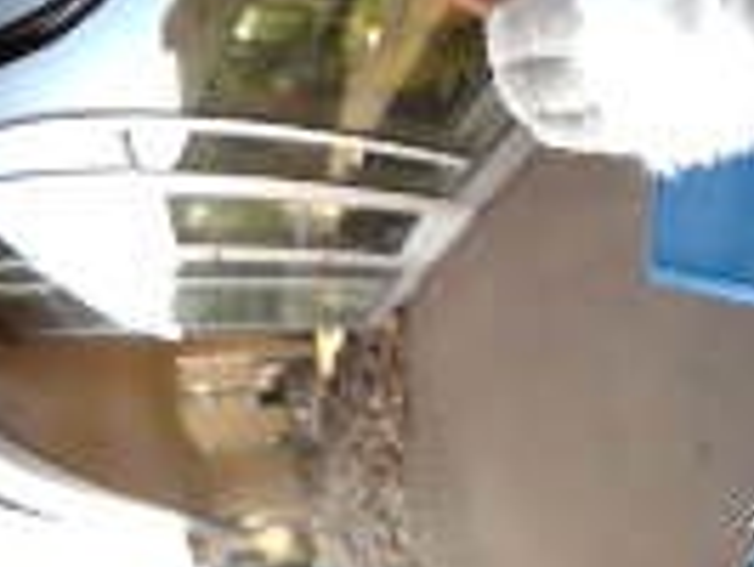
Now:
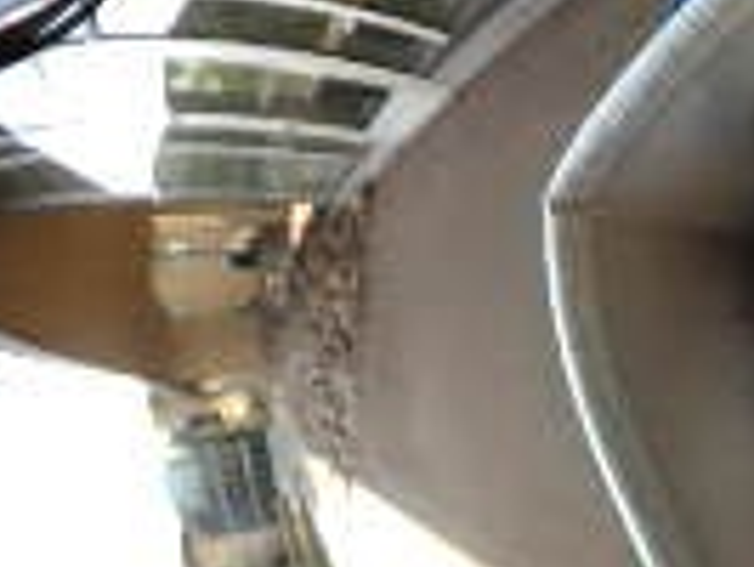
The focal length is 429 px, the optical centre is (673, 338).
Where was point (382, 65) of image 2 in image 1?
[400, 190]
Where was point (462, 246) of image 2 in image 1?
[507, 346]
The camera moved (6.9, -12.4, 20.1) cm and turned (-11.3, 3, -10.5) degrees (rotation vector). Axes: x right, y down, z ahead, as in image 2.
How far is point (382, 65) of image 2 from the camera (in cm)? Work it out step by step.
Same point in image 1: (400, 190)
Lens distortion: too large to triangulate
Depth: about 181.5 cm
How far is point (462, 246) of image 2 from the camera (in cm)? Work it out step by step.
Same point in image 1: (507, 346)
Lens distortion: too large to triangulate
Depth: about 205.9 cm
